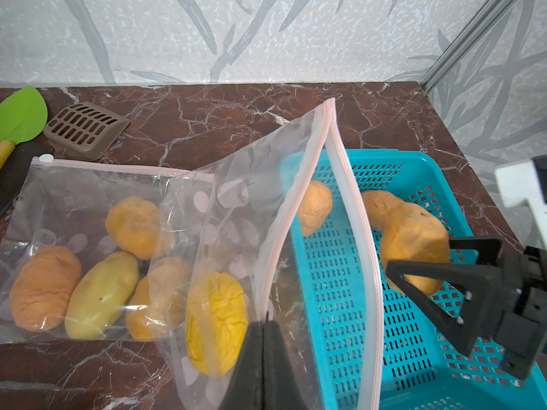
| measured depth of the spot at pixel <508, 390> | 0.29 m |
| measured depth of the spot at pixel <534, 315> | 0.16 m |
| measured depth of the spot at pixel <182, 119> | 0.43 m |
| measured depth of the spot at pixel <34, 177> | 0.30 m |
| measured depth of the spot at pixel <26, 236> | 0.26 m |
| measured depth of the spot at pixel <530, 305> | 0.16 m |
